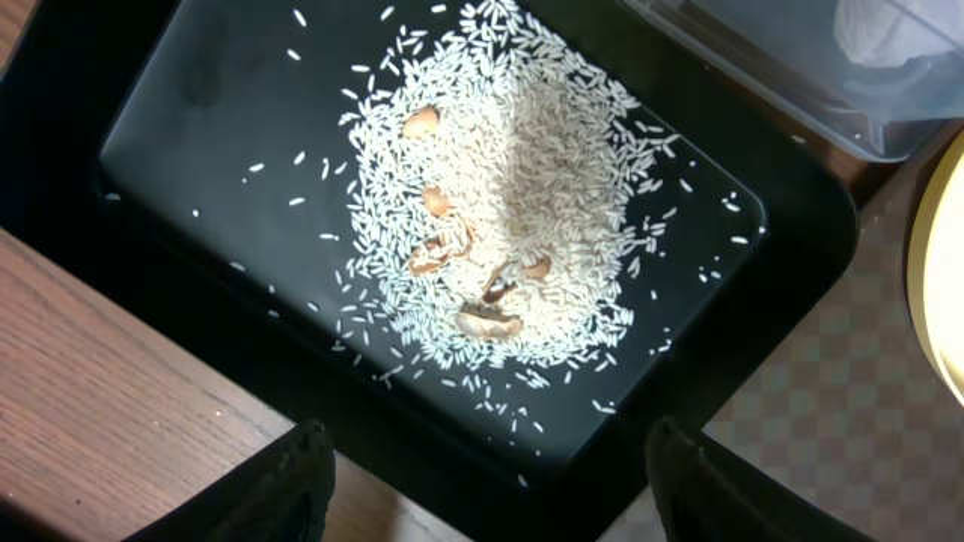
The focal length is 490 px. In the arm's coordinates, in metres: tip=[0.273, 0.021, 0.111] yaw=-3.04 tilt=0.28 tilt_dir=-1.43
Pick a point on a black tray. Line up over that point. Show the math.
Black tray: pixel (122, 243)
Spot straight below the gripper: (486, 302)
Gap right in the picture: about -0.151 m
Gap up in the picture: about 0.024 m
Picture right, in the arm's axes = (cos(yaw), sin(yaw)) = (cos(-3.04), sin(-3.04)) = (-0.995, -0.101)
Picture up, in the arm's axes = (-sin(yaw), cos(yaw)) = (0.101, -0.995)
Move = gap right * picture right + gap up * picture up = -0.151 * (-0.995, -0.101) + 0.024 * (0.101, -0.995) = (0.153, -0.009) m
Goal = tip + move = (0.273, 0.021) + (0.153, -0.009) = (0.426, 0.012) m
Length of the move = sqrt(0.153^2 + (-0.009)^2) = 0.153 m
Lined up to begin with (within 0.02 m)? 0.153 >= 0.02, so no
